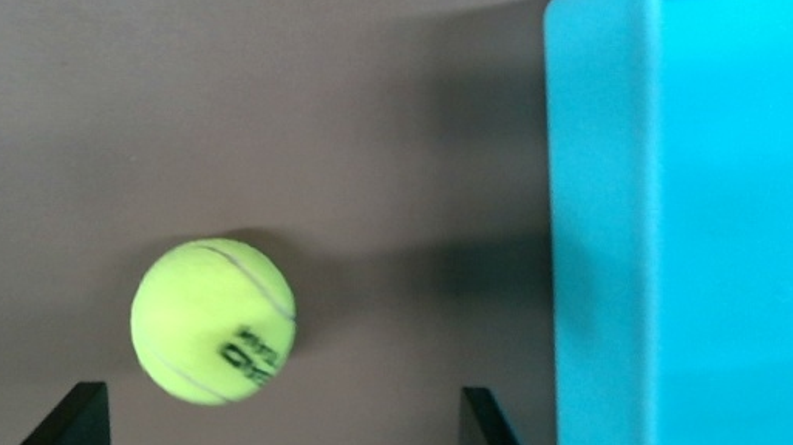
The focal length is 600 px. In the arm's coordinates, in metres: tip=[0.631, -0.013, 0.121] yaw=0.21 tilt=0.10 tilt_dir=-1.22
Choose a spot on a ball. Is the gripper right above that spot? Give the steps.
Ball: pixel (214, 320)
Where the gripper would land: (296, 288)
Error right in the image ≈ -0.029 m
Error up in the image ≈ 0.000 m
Image right, in the arm's axes = (cos(yaw), sin(yaw)) = (cos(0.21), sin(0.21)) = (0.978, 0.208)
Image up, in the arm's axes = (-sin(yaw), cos(yaw)) = (-0.208, 0.978)
Move = error right × image right + error up × image up = -0.029 × (0.978, 0.208) + 0.000 × (-0.208, 0.978) = (-0.028, -0.006) m
New position = tip + move = (0.631, -0.013) + (-0.028, -0.006) = (0.603, -0.019) m
Length of the move = √((-0.028)² + (-0.006)²) = 0.029 m
Lined up (within 0.02 m)? 0.029 ≥ 0.02, so no
